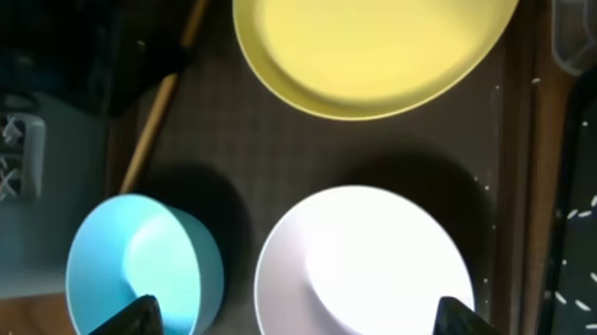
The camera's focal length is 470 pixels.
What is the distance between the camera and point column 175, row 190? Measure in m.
about 0.360 m
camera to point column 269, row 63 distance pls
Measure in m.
about 0.325 m
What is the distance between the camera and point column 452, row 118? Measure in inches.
about 11.0 in
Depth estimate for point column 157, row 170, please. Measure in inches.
about 14.5 in
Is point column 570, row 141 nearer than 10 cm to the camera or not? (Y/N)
N
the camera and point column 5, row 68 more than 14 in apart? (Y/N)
N
